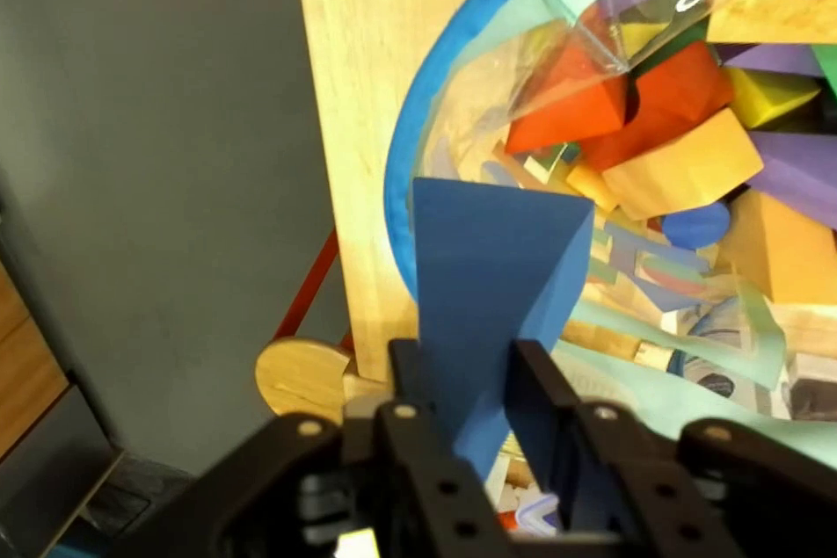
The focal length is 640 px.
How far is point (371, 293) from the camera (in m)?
0.707
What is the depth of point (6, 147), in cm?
241.5
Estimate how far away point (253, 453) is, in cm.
11.1
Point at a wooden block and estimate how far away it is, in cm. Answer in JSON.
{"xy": [666, 183], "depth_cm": 35.7}
